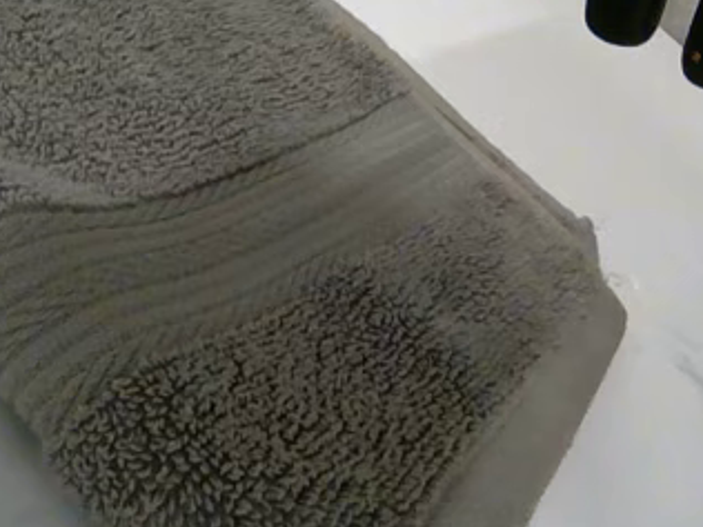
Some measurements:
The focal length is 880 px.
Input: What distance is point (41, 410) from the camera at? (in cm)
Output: Approximately 15.3 cm.
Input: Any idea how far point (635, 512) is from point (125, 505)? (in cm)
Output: Approximately 13.9 cm.
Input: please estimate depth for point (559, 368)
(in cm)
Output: Approximately 24.4 cm.
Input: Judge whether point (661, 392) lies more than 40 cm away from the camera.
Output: No.
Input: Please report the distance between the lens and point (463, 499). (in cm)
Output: Approximately 19.3 cm.
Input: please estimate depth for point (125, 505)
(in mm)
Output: Approximately 151 mm.
